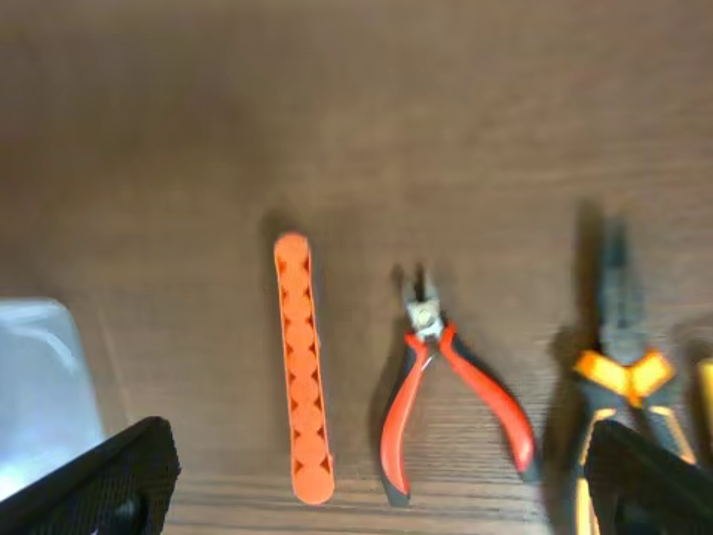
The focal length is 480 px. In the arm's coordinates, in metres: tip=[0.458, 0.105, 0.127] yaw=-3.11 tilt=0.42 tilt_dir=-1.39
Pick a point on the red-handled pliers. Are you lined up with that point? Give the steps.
Red-handled pliers: pixel (434, 336)
Where the gripper would land: (396, 335)
Gap right in the picture ≈ 0.018 m
Gap up in the picture ≈ 0.000 m
Picture right, in the arm's axes = (cos(yaw), sin(yaw)) = (cos(-3.11), sin(-3.11)) = (-1.000, -0.032)
Picture up, in the arm's axes = (-sin(yaw), cos(yaw)) = (0.032, -1.000)
Move = gap right * picture right + gap up * picture up = 0.018 * (-1.000, -0.032) + 0.000 * (0.032, -1.000) = (-0.018, -0.001) m
New position = tip + move = (0.458, 0.105) + (-0.018, -0.001) = (0.440, 0.104) m
Length of the move = sqrt((-0.018)^2 + (-0.001)^2) = 0.018 m
Lined up (within 0.02 m)? 0.018 < 0.02, so yes
